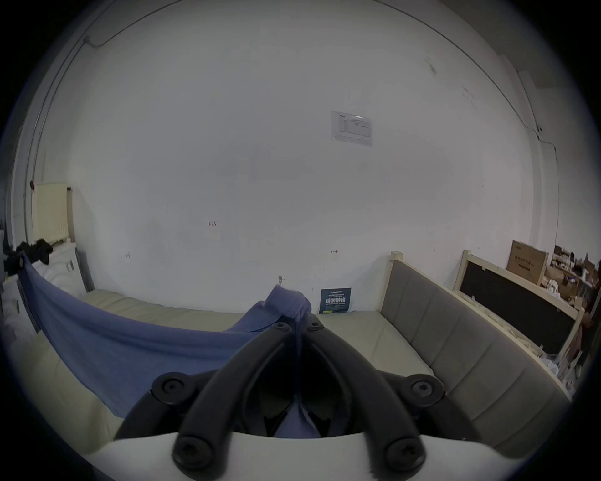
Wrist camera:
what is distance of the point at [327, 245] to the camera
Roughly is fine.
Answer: 0.88 meters.
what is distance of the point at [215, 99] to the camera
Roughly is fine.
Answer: 0.64 meters.
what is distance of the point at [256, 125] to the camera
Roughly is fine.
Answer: 0.70 meters.
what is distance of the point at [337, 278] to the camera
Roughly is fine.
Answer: 0.93 meters.
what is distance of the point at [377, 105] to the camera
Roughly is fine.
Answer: 0.73 meters.
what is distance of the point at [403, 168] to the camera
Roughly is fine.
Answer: 0.83 meters.
